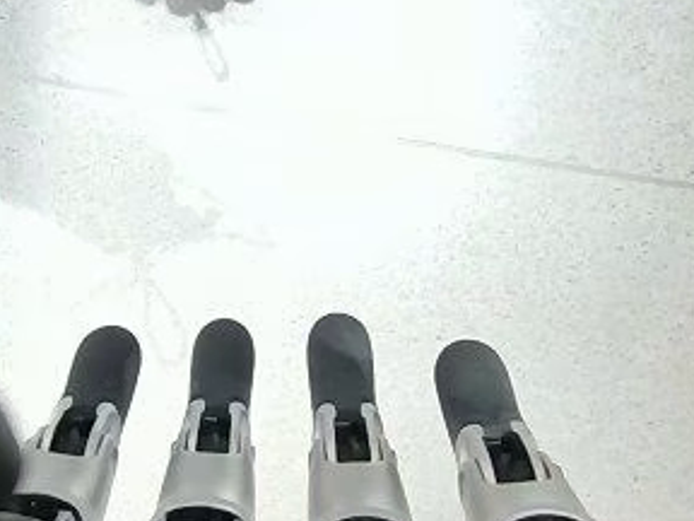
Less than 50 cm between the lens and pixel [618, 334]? no
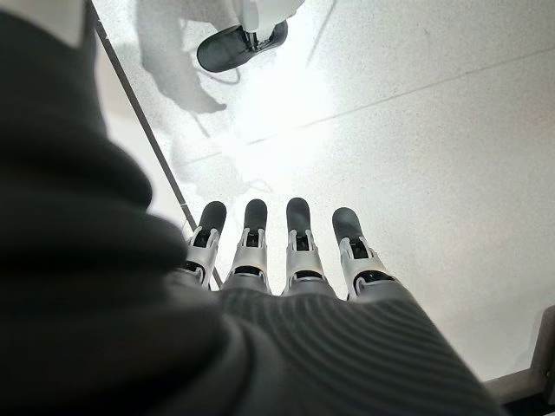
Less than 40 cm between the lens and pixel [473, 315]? no
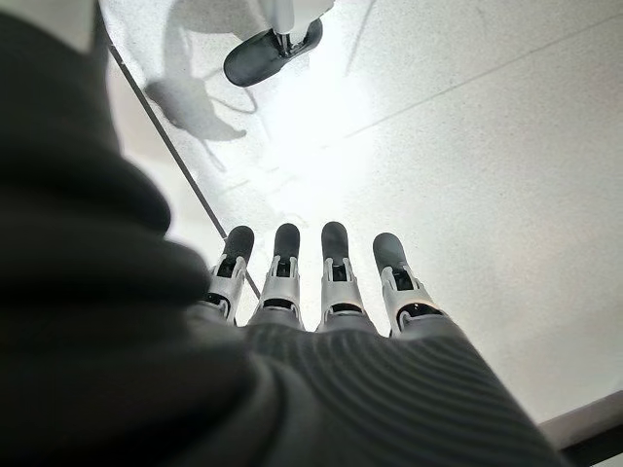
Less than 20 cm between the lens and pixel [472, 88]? no
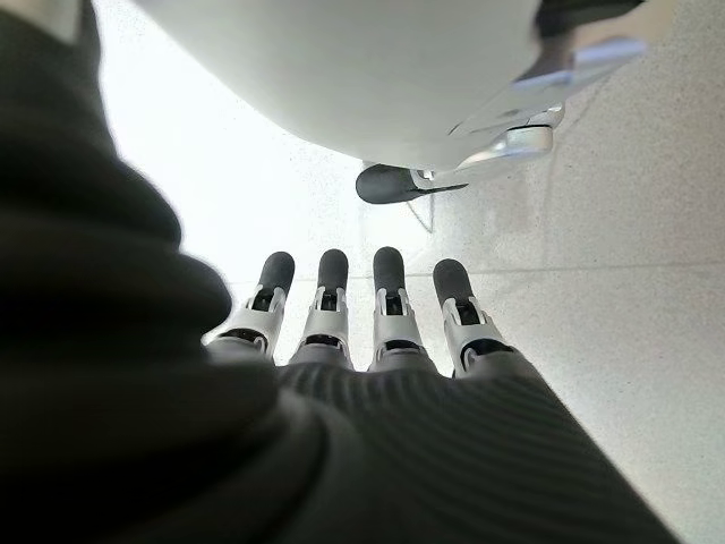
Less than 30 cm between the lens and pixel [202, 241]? no
